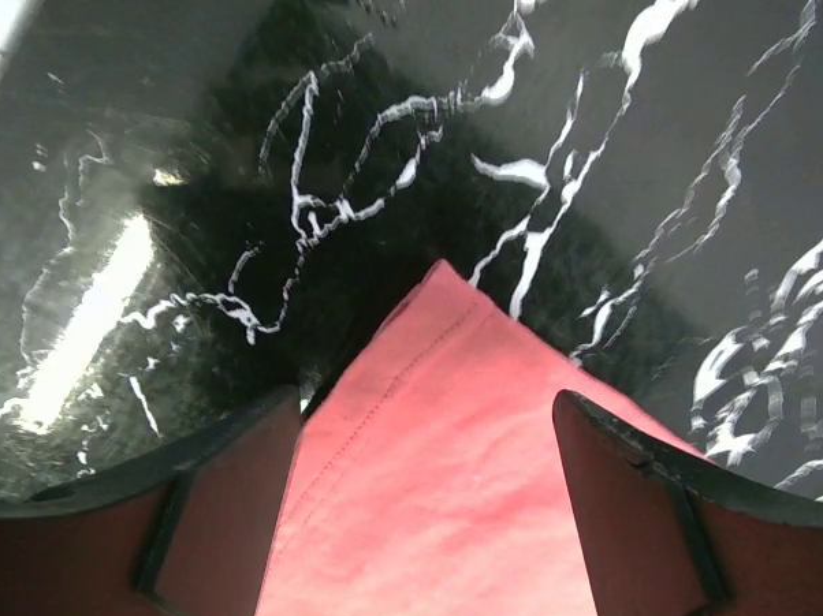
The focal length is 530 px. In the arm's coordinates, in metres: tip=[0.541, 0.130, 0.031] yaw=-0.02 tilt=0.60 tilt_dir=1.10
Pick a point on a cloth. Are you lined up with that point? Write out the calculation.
Cloth: at (428, 540)
Where the gripper would land if lowered straight down: (414, 384)
Gap right in the picture ≈ 0.006 m
Gap up in the picture ≈ -0.061 m
Picture right, in the arm's axes = (cos(yaw), sin(yaw)) = (cos(-0.02), sin(-0.02)) = (1.000, -0.020)
Picture up, in the arm's axes = (-sin(yaw), cos(yaw)) = (0.020, 1.000)
Move = gap right × picture right + gap up × picture up = 0.006 × (1.000, -0.020) + (-0.061) × (0.020, 1.000) = (0.005, -0.061) m
Goal = tip + move = (0.541, 0.130) + (0.005, -0.061) = (0.546, 0.069) m
Distance to move = √(0.005² + (-0.061)²) = 0.061 m
Lined up (within 0.02 m)? 0.061 ≥ 0.02, so no
